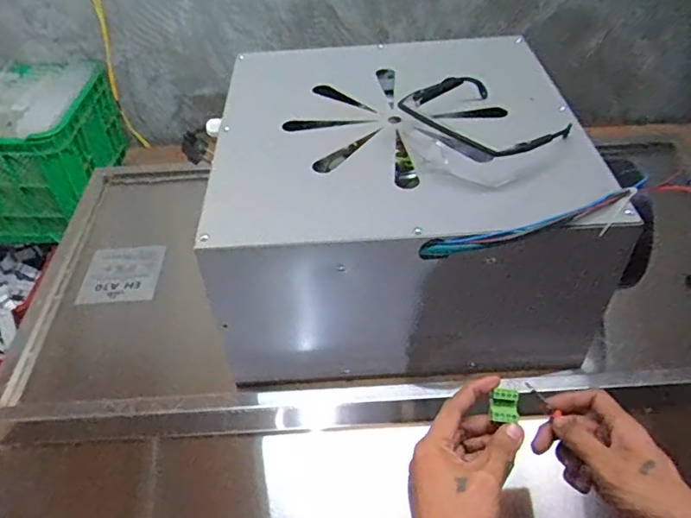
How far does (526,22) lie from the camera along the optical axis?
1.574 metres

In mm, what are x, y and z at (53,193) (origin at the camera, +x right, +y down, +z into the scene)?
(-655, -146, 1249)

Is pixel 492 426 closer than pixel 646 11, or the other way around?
pixel 492 426

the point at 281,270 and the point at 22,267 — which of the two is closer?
the point at 281,270

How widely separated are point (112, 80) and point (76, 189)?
298 mm

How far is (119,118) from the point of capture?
140.1 cm

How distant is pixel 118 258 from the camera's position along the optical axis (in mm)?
797

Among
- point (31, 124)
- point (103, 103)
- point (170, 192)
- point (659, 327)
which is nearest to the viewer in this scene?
point (659, 327)

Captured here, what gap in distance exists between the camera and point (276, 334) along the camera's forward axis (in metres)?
0.591

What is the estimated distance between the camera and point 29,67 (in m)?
1.373

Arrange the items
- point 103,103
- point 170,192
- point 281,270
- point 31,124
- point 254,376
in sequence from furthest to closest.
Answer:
point 103,103 → point 31,124 → point 170,192 → point 254,376 → point 281,270

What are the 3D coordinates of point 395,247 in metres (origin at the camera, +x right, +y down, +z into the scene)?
(0.045, -0.011, 0.505)

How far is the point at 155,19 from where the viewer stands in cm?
131.2

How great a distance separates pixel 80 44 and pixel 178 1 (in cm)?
27.3

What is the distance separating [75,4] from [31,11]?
0.321 ft

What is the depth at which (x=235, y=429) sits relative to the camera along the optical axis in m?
0.640

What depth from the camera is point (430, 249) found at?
509 millimetres

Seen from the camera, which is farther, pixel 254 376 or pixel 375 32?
pixel 375 32

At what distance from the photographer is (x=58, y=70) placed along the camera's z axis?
1339 mm

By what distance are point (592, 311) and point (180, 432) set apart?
1.600ft

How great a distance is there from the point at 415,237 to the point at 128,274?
1.513ft

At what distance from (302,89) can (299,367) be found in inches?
13.33

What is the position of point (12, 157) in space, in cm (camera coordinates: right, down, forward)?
(-70.9, -21.6, 118.7)
